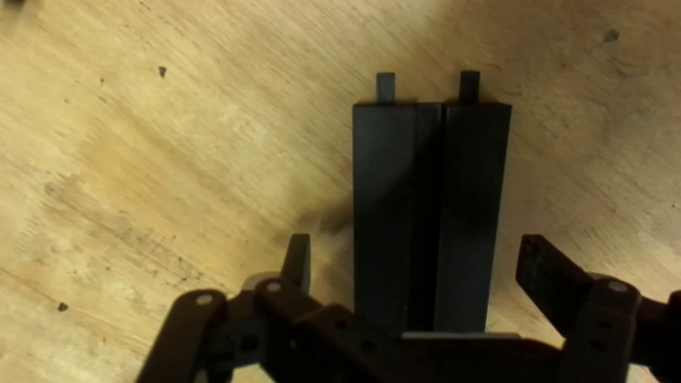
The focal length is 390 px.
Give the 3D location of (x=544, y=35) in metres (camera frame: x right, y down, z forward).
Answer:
(0.083, -0.065, 0.160)

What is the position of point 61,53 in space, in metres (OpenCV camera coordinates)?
(-0.123, -0.062, 0.172)

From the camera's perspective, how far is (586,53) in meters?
0.162

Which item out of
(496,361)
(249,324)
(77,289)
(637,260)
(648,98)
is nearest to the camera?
(496,361)

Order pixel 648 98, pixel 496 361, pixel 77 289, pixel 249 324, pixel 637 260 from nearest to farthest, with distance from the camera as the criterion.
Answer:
pixel 496 361 → pixel 249 324 → pixel 648 98 → pixel 637 260 → pixel 77 289

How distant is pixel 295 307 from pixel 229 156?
0.334ft

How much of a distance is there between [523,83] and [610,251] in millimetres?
95

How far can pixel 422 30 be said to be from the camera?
162 millimetres

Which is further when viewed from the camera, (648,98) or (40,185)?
(40,185)

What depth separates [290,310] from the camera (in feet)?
0.338

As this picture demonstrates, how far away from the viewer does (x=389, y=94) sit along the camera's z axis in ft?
0.555

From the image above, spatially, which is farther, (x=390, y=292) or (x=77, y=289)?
(x=77, y=289)

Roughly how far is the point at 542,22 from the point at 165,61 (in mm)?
159

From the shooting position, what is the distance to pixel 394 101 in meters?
0.168

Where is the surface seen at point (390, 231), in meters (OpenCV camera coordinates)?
(0.021, 0.016, 0.170)

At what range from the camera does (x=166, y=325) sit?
97mm

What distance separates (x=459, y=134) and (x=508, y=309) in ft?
0.343

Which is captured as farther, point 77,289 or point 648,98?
point 77,289

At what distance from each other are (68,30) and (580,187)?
23.8 centimetres

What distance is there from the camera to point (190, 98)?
0.176 meters

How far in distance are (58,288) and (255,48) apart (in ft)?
0.556

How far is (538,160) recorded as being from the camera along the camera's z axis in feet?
0.582

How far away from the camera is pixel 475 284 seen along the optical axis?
0.176m
